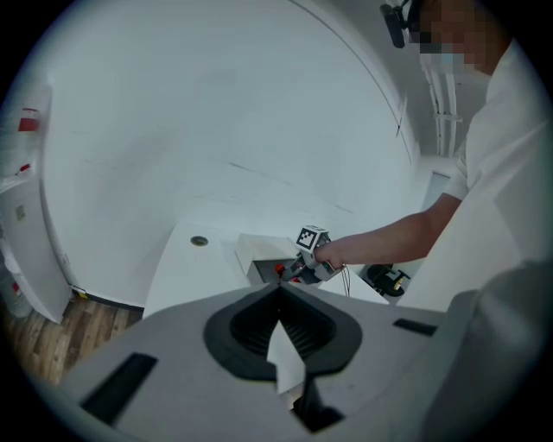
What's the depth of pixel x=342, y=173 in this frame in centimetres? Answer: 74.1 cm
Between pixel x=379, y=214 and pixel x=332, y=204, what's the distance in centimetres? Answer: 82.6 cm
Which is closest to the camera between pixel x=253, y=218 and pixel x=186, y=150? Answer: pixel x=186, y=150
Please estimate how far pixel x=253, y=218 lies from pixel x=342, y=173. [centimetres] Answer: 60.9 cm
